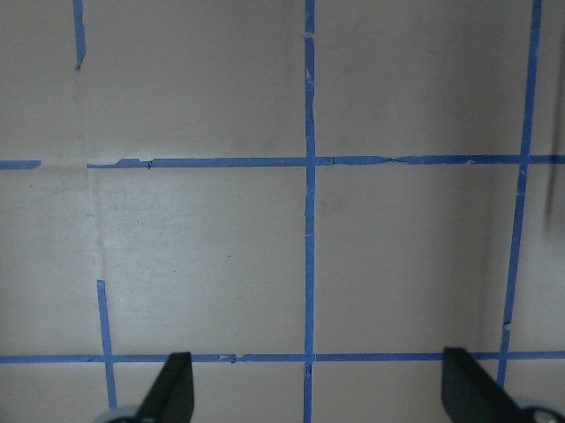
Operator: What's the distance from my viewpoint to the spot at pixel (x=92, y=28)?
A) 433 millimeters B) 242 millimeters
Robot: A
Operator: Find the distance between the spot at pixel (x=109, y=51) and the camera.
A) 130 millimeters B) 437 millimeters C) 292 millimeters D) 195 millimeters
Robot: B
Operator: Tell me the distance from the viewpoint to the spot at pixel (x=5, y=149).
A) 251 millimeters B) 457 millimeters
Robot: B
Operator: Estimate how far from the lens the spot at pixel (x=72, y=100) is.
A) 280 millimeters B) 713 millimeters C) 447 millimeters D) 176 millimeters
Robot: C
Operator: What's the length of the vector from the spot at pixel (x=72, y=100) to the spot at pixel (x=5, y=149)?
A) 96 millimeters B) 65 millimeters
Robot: A
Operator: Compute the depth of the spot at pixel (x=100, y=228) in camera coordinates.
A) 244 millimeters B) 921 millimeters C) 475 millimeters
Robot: C
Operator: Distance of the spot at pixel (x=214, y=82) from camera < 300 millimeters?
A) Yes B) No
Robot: B
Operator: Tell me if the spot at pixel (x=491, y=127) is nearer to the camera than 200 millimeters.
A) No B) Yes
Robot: A
